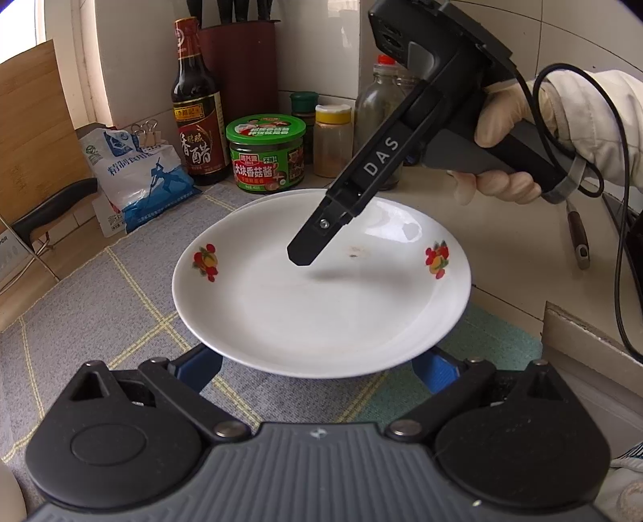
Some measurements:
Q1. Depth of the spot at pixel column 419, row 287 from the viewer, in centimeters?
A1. 16.7

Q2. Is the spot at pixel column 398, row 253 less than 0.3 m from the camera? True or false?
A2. True.

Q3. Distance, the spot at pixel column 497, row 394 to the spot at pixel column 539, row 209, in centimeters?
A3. 42.0

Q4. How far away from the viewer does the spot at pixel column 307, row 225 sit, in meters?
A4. 0.158

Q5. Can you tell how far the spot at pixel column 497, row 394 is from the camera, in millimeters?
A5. 80

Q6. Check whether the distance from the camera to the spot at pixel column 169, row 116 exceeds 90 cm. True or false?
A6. False.

